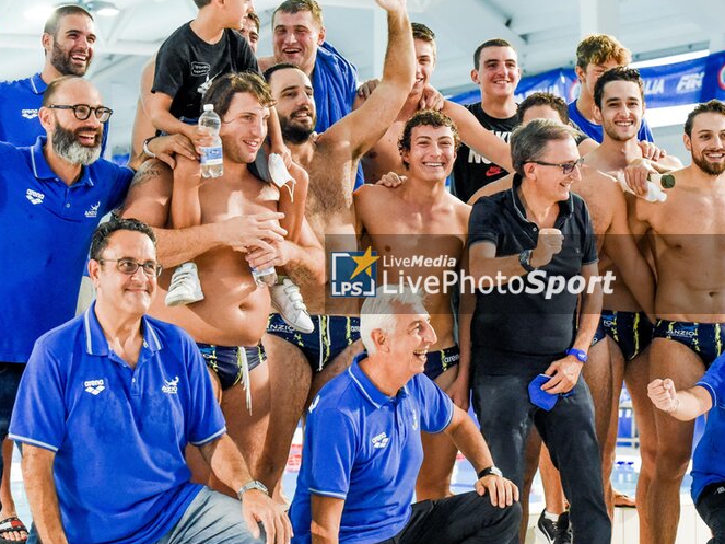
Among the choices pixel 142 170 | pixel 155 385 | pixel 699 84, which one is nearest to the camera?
pixel 155 385

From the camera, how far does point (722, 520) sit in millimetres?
4916

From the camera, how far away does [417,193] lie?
5114 millimetres

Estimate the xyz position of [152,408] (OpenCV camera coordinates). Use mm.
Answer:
(-674, 440, 3883)

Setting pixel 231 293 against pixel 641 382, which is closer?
pixel 231 293

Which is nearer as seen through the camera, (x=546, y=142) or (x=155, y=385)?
(x=155, y=385)

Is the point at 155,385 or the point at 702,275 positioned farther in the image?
the point at 702,275

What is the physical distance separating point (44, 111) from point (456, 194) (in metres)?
2.31

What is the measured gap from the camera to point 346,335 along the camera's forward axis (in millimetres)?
4971

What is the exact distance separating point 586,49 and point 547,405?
2.08 m

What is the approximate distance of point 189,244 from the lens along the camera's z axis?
4.28 metres

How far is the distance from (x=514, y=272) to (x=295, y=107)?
1.12m

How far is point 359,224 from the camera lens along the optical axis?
16.9 feet

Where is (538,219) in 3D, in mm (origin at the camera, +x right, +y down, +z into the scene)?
(726, -216, 4879)

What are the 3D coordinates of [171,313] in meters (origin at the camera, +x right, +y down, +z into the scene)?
(-0.72, 0.16, 4.52)

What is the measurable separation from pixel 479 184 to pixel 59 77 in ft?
6.72

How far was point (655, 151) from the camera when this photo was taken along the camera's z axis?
5.79m

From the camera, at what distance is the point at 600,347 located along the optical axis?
17.4 ft

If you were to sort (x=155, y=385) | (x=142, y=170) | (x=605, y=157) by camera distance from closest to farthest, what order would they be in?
(x=155, y=385) → (x=142, y=170) → (x=605, y=157)

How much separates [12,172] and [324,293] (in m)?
1.30

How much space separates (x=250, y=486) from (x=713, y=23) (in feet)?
52.0

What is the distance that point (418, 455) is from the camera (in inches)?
173

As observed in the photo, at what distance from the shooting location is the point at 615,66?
5.95 m
